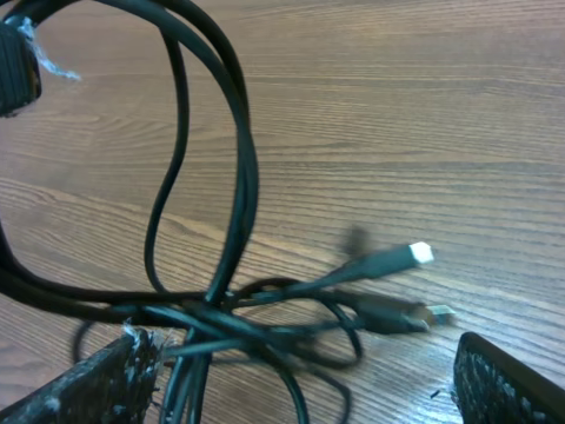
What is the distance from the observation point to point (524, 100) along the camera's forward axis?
339 mm

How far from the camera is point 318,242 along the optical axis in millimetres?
327

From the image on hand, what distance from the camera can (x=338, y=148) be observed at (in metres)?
0.378

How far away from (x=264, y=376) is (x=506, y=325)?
0.173 m

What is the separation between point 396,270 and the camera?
292mm

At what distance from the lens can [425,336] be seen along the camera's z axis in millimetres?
259

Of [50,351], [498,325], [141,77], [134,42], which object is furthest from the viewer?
[134,42]

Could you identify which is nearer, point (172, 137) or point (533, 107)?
point (533, 107)

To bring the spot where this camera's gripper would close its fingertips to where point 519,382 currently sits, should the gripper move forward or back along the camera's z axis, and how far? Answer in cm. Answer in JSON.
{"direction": "back", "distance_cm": 3.0}

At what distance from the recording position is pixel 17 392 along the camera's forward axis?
34.3 centimetres

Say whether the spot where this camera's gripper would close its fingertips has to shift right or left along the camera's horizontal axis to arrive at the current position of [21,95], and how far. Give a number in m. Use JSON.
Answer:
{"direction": "left", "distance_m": 0.060}

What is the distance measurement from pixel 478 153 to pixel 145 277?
1.060 feet

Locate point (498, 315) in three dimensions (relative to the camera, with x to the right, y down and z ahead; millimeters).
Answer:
(148, 71, 251)

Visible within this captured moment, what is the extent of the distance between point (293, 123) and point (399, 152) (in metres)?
0.125

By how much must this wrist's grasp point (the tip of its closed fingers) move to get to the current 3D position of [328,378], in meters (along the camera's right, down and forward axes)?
(0.026, 0.082, 0.170)

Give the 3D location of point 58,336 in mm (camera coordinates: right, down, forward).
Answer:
(-202, 113, 361)

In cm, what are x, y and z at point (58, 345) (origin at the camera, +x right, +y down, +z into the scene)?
(-19.9, 11.9, 35.5)

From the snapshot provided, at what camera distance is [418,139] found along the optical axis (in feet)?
1.160

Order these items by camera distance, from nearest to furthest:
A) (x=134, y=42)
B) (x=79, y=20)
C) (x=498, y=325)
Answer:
(x=498, y=325) < (x=134, y=42) < (x=79, y=20)

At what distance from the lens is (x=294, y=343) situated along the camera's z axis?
0.286m

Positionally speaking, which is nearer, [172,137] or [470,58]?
[470,58]

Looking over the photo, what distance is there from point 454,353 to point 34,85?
26.4 centimetres

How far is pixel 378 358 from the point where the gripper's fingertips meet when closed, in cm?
19.0

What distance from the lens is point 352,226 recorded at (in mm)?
325

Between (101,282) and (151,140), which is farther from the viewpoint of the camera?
(151,140)

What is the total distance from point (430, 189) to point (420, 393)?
0.537ft

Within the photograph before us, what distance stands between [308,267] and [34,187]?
389 millimetres
